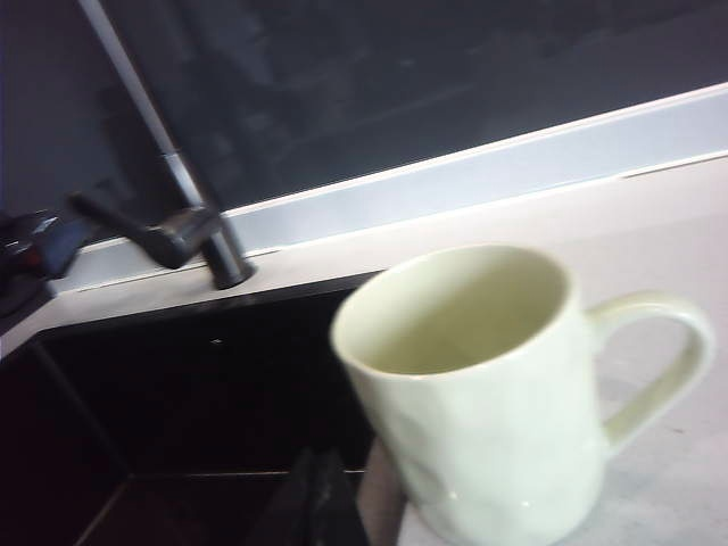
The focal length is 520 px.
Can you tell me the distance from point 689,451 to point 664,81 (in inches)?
13.76

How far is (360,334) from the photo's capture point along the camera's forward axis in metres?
0.202

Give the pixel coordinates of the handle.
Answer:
(660,362)

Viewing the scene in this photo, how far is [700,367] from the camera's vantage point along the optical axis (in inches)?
6.82

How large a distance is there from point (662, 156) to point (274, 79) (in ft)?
1.196

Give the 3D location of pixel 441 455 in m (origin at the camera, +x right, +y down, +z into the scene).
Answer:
(0.023, 0.059, 0.167)

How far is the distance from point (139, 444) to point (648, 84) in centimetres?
62.1

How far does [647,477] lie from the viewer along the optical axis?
20.2 cm

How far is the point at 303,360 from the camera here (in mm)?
456

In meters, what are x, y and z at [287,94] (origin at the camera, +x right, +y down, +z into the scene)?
(-0.084, -0.178, 0.523)

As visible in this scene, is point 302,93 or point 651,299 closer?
point 651,299

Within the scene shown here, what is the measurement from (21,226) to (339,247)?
29.8cm

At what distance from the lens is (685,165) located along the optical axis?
443 millimetres

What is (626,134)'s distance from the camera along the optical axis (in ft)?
1.456

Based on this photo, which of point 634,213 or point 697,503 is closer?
point 697,503

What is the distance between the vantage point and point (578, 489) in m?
0.182

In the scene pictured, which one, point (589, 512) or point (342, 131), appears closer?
point (589, 512)

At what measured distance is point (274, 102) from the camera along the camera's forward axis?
0.530 meters
